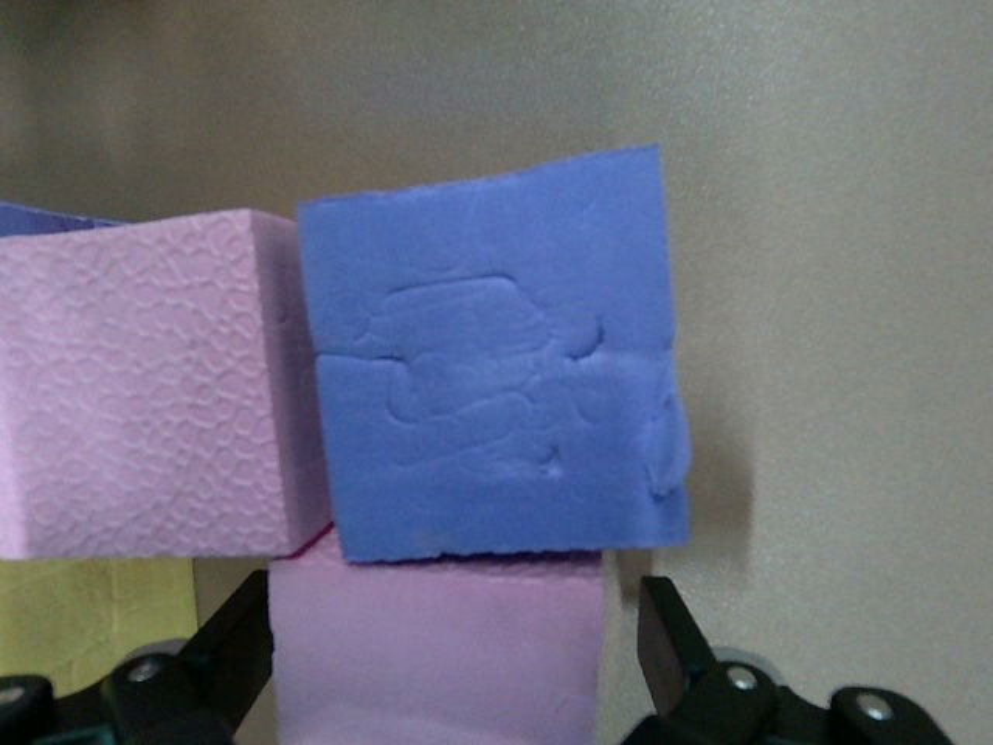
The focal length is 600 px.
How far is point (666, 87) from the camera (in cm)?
14.1
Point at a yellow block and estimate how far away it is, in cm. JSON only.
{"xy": [73, 616], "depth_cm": 13.6}
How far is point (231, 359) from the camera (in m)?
0.100
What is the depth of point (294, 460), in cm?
10.5
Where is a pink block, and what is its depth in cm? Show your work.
Pixel: (160, 430)
Edges: (161, 220), (165, 552)
Size in pixels = sqrt((165 - 161)**2 + (552 - 220)**2) = 332 px
Physical size ~ 5.8 cm
Depth = focal length * physical size / size in pixels = 600 * 5.8 / 332 = 10.5 cm
